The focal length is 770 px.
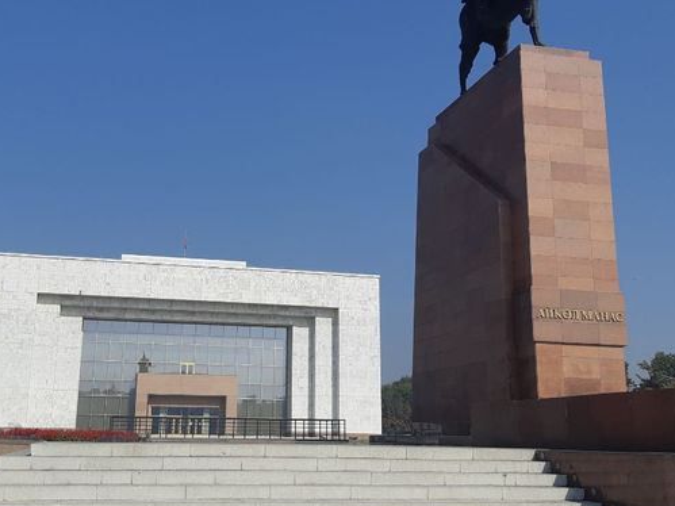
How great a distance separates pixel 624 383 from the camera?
40.9 ft

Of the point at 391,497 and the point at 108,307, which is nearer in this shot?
the point at 391,497

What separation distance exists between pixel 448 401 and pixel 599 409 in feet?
15.9

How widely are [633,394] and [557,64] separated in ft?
21.5

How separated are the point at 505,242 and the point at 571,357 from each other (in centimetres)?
211

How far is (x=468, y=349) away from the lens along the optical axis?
13.8 meters

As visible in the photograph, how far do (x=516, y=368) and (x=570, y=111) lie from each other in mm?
4482

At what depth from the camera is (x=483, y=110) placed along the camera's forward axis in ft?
47.9

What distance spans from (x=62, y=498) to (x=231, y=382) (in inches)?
1285

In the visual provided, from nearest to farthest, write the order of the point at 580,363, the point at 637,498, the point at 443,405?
the point at 637,498 < the point at 580,363 < the point at 443,405

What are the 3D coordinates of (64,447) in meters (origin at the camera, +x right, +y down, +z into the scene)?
(-3.34, 2.38, 9.13)

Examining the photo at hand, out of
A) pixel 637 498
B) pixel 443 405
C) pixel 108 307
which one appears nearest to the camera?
pixel 637 498

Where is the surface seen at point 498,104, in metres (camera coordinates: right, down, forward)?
(2.86, -2.65, 14.00)

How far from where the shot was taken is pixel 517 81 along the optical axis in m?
13.4

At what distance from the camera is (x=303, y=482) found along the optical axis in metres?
8.77

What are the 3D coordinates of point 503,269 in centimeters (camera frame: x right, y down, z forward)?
(271, 28, 1283)

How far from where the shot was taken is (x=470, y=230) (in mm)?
14151

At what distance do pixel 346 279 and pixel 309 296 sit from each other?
2.53m

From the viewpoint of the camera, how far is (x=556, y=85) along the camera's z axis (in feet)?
44.1

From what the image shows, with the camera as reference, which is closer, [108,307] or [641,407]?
[641,407]

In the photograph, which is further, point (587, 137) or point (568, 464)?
point (587, 137)

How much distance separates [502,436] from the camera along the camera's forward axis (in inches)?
475

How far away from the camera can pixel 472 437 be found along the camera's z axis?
12945 mm
